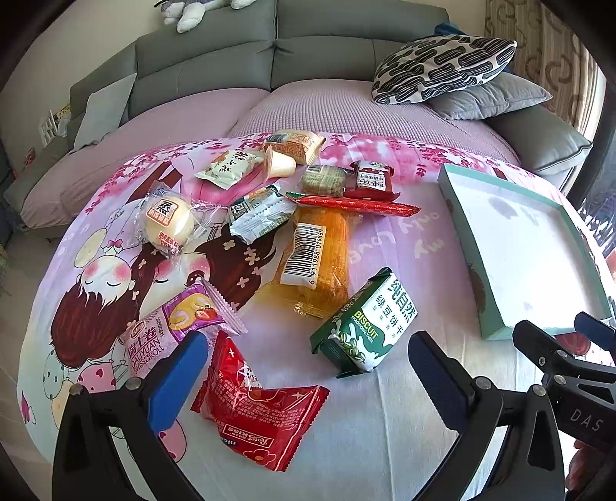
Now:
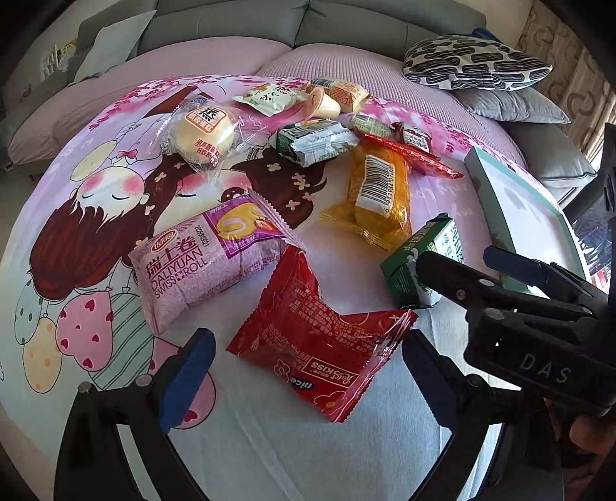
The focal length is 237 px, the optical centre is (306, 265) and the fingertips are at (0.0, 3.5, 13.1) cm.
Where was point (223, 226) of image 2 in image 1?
[173, 318]
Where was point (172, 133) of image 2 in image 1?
[142, 226]
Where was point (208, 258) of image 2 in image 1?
[164, 345]
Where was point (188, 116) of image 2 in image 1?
[148, 212]
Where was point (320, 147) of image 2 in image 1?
[256, 224]
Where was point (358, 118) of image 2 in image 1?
[311, 171]
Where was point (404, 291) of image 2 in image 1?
[339, 359]
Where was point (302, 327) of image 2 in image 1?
[216, 402]
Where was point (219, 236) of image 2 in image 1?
[169, 327]
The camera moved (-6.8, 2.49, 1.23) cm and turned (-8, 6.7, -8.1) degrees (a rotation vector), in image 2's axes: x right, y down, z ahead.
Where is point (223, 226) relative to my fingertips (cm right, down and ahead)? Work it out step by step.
In image 1: (173, 318)
Lens distortion: too large to triangulate
Depth by eye: about 12.6 cm
Right of the camera: about -4.7 cm
Down from the camera: about -2.2 cm
From the fingertips = (right, down, depth) - fingertips = (-4.7, -2.2, 12.6) - (0.0, 3.5, 13.1) = (-4.7, -5.7, -0.5) cm
Would closing now pinch that exact spot? no
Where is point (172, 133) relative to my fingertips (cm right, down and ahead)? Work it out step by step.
In image 1: (142, 226)
Lens distortion: too large to triangulate
Depth by eye: about 16.2 cm
Right of the camera: about -12.0 cm
Down from the camera: about -11.7 cm
From the fingertips = (right, down, depth) - fingertips = (-12.0, -11.7, 16.2) - (0.0, 3.5, 13.1) = (-12.0, -15.2, 3.1) cm
Would closing now pinch that exact spot? no
